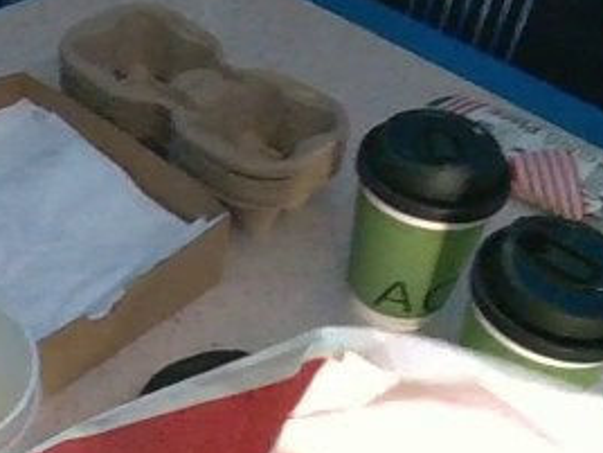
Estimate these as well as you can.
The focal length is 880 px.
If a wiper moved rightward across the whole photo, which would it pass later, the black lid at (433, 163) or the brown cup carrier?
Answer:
the black lid
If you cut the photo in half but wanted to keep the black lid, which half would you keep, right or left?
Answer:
right
